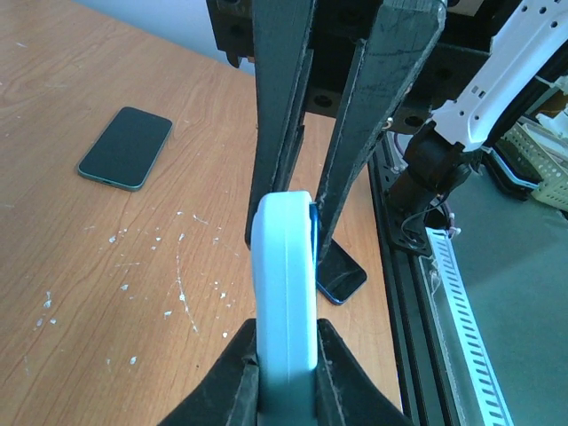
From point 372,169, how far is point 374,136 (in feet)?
1.80

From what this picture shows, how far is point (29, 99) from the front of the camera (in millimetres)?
432

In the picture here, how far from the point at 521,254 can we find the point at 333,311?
0.44 meters

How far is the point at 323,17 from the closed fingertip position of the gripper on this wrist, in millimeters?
95

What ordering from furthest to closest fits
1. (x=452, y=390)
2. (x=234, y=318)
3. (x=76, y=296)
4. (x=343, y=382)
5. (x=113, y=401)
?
(x=452, y=390) > (x=234, y=318) > (x=76, y=296) > (x=113, y=401) > (x=343, y=382)

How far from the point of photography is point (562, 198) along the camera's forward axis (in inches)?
31.57

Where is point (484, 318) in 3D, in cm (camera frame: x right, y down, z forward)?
(27.6, 14.1, 46.7)

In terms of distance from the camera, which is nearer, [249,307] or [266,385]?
[266,385]

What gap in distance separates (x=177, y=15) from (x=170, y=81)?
20.1 centimetres

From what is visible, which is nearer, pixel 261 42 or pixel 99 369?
pixel 261 42

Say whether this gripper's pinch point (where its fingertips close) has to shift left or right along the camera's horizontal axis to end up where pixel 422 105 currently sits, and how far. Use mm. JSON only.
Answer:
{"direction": "right", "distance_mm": 57}

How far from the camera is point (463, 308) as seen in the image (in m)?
0.46

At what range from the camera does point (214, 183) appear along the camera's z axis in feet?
1.49

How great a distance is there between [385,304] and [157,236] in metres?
0.28

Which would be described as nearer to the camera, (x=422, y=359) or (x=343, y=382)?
(x=343, y=382)

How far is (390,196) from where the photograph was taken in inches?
21.85

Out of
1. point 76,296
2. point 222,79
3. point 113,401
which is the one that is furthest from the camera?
point 222,79

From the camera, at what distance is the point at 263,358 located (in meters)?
0.07

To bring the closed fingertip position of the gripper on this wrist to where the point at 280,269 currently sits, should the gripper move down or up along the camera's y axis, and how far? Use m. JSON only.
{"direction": "up", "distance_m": 0.024}

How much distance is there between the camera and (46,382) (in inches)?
9.75

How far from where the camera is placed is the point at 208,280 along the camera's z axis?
353 mm

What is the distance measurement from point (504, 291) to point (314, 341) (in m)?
0.58

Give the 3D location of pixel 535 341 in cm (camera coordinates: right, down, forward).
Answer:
(35.1, 17.5, 47.3)

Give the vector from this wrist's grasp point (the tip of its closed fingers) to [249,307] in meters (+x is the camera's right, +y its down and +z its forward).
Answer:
(-0.033, 0.059, 0.255)

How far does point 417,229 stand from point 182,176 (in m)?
0.35

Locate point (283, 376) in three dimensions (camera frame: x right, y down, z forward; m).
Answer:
(0.000, 0.031, 0.066)

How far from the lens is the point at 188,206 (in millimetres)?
411
